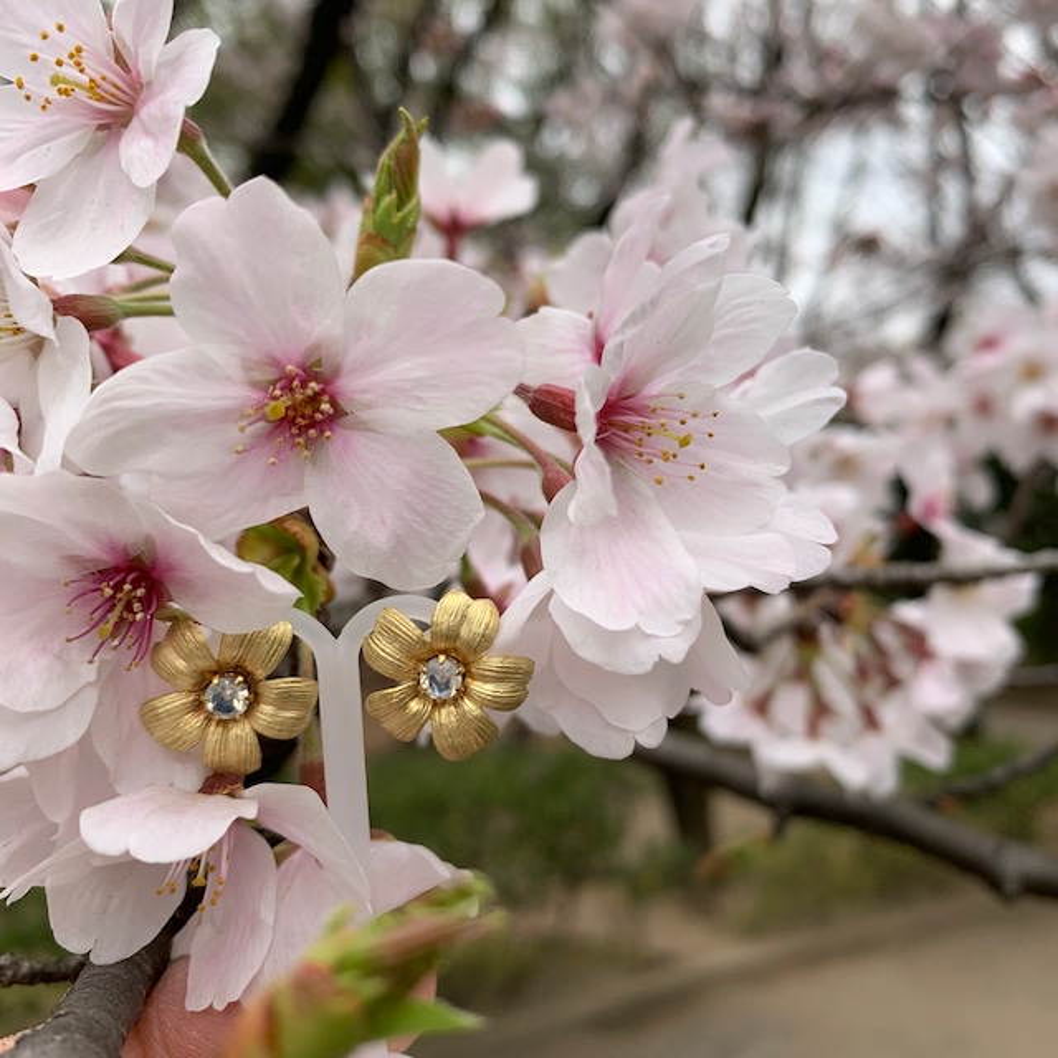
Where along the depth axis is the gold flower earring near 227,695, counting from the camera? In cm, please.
roughly 13cm
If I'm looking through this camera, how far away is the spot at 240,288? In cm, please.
roughly 13cm
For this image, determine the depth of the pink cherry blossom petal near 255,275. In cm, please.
roughly 13cm
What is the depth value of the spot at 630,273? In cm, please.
roughly 15cm
